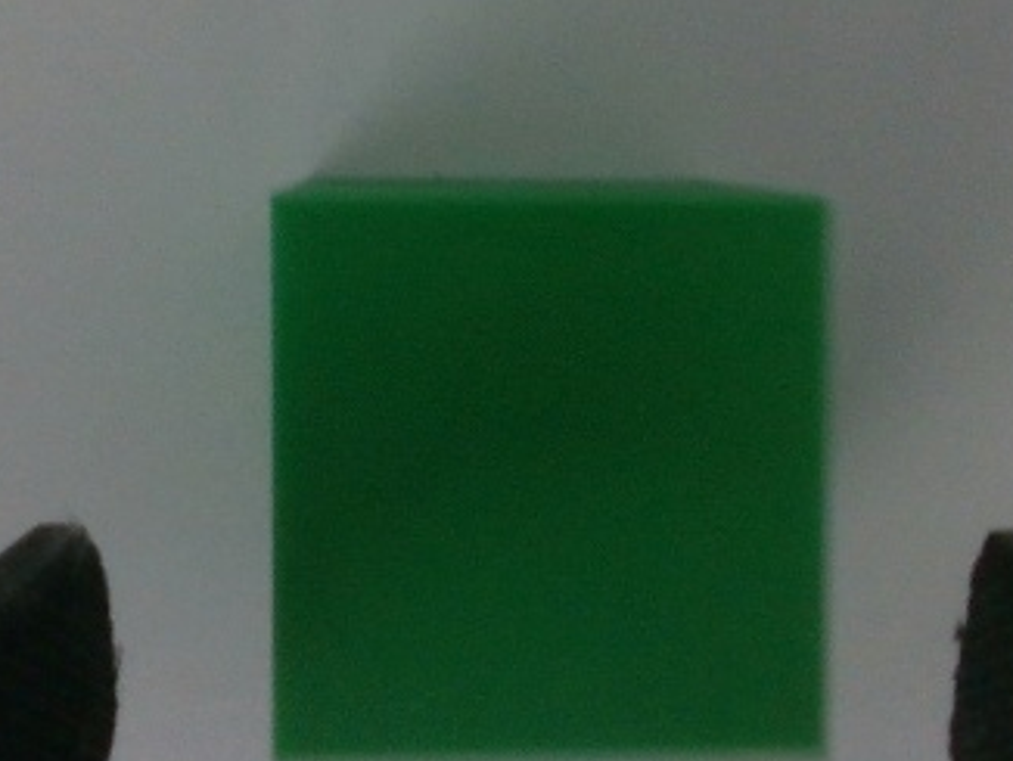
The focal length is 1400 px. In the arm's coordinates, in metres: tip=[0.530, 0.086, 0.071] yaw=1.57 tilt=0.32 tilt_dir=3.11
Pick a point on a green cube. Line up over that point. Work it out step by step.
Green cube: pixel (551, 467)
Where the gripper would land: (529, 573)
Gap right in the picture ≈ 0.002 m
Gap up in the picture ≈ 0.010 m
Picture right, in the arm's axes = (cos(yaw), sin(yaw)) = (cos(1.57), sin(1.57)) = (0.001, 1.000)
Picture up, in the arm's axes = (-sin(yaw), cos(yaw)) = (-1.000, 0.001)
Move = gap right × picture right + gap up × picture up = 0.002 × (0.001, 1.000) + 0.010 × (-1.000, 0.001) = (-0.010, 0.002) m
Goal = tip + move = (0.530, 0.086) + (-0.010, 0.002) = (0.520, 0.088) m
Distance to move = √((-0.010)² + 0.002²) = 0.010 m
Lined up already (within 0.02 m)? 0.010 < 0.02, so yes
